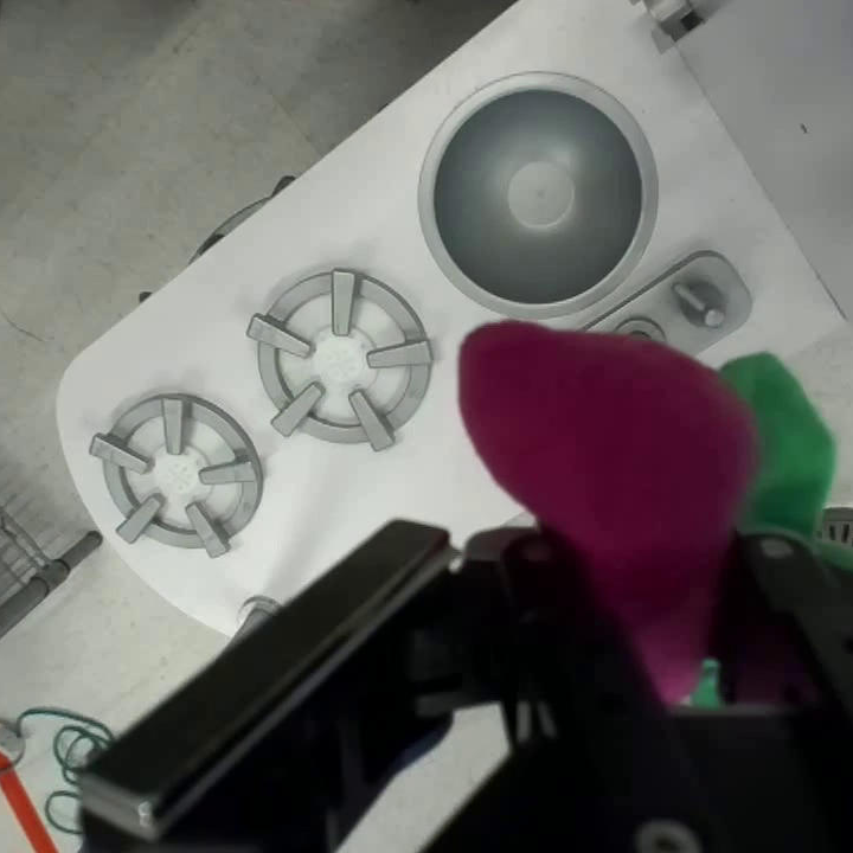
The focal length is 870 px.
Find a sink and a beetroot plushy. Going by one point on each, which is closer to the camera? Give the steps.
Sink: at (540, 194), depth: about 63.0 cm
Beetroot plushy: at (609, 438), depth: about 14.8 cm
Compare the depths: 14.8 < 63.0
Closer: beetroot plushy
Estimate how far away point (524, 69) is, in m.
0.569
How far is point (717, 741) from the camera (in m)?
0.091
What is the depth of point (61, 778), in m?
1.431
